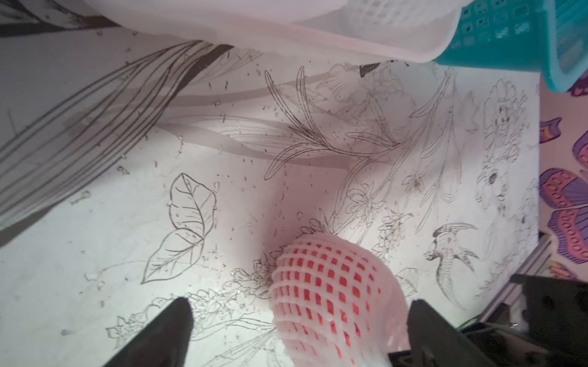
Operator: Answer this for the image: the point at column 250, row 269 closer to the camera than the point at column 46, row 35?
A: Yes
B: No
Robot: B
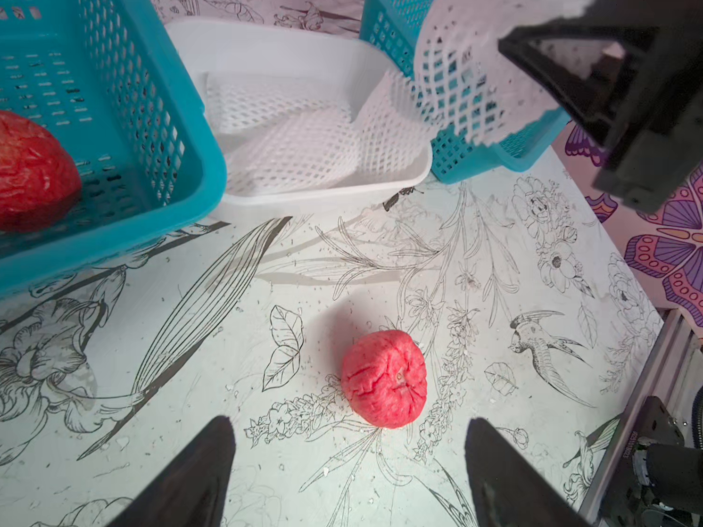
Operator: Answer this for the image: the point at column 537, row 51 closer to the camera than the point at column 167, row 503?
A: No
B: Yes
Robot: A
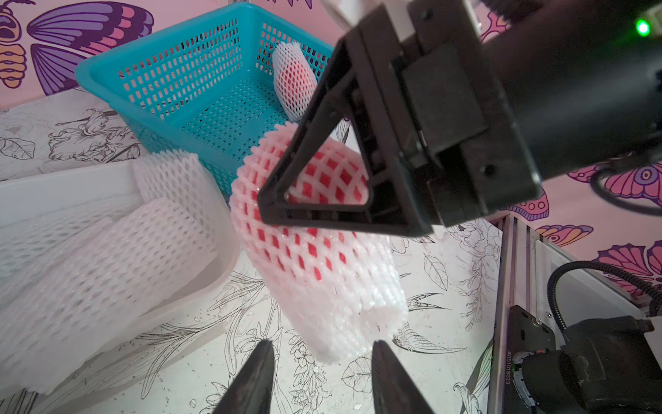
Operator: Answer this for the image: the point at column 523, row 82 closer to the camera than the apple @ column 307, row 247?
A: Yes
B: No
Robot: A
